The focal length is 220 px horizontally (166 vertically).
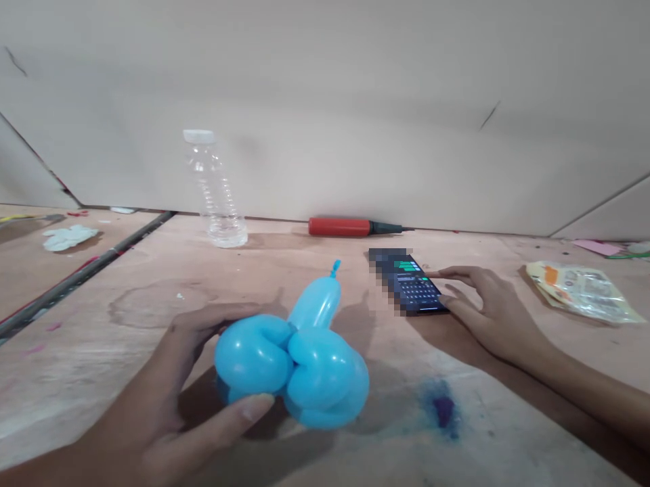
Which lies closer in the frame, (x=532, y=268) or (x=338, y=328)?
(x=338, y=328)

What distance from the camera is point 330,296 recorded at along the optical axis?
0.219 metres

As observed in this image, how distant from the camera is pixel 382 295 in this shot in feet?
1.066

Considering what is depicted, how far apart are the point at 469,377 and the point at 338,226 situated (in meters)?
0.328

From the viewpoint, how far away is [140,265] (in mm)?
325

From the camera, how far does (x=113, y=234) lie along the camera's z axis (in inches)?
14.97

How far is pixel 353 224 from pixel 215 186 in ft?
0.828

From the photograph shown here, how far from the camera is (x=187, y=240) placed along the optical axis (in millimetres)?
395

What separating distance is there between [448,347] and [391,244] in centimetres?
24.4

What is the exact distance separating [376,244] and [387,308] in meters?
0.178

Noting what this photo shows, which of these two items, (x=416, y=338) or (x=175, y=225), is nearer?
(x=416, y=338)

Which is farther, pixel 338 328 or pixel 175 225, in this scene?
pixel 175 225

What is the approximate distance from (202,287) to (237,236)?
12.3 centimetres

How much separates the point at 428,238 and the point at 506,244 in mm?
204

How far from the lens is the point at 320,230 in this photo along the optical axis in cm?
42.8

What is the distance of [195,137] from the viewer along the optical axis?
0.815 feet

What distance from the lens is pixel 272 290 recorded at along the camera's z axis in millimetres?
304

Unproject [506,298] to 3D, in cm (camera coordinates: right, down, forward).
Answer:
(20.3, 8.2, 24.8)

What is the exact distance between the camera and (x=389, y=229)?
0.458 metres

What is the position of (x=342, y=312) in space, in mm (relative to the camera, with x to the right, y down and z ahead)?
(23, 121, 290)

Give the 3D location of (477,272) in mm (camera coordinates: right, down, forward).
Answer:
(191, 49, 275)
